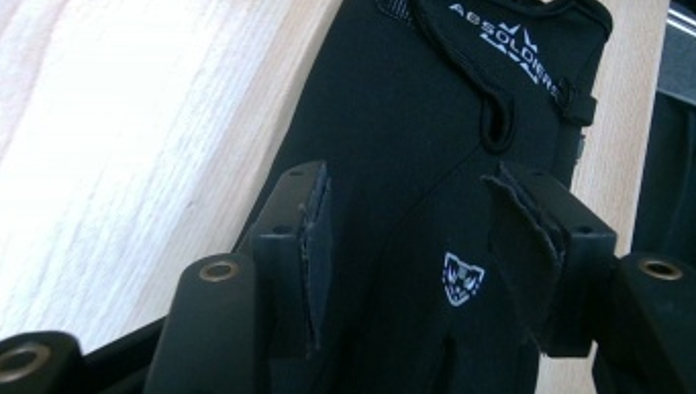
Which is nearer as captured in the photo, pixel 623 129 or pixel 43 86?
pixel 43 86

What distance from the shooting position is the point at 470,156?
152mm

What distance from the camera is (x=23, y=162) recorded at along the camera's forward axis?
0.492 ft

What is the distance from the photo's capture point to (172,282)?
0.14 meters

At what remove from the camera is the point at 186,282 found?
0.07 meters

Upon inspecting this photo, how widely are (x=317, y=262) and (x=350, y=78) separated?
0.277ft

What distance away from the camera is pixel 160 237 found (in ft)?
0.49

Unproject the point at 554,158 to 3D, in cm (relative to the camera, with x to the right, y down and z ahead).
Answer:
(7.7, -1.5, 16.0)

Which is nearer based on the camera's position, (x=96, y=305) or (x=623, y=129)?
(x=96, y=305)

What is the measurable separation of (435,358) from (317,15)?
5.26 inches

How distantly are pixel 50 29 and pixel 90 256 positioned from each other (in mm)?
82

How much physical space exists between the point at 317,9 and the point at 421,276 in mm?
111

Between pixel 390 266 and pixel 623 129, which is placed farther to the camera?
pixel 623 129

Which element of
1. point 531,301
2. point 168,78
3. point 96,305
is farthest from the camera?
point 168,78

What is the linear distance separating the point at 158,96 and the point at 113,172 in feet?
0.10

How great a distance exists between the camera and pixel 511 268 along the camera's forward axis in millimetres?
95

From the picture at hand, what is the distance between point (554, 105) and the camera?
0.16 metres

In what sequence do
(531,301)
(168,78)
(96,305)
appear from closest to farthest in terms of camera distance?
(531,301) < (96,305) < (168,78)

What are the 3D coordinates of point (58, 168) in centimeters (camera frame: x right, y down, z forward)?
(-9.4, -0.9, 15.1)

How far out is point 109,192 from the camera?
5.92 inches

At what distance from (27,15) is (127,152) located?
61 mm

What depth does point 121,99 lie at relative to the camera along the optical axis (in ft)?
0.52

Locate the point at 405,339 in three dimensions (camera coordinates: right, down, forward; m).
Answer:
(0.018, 0.046, 0.139)
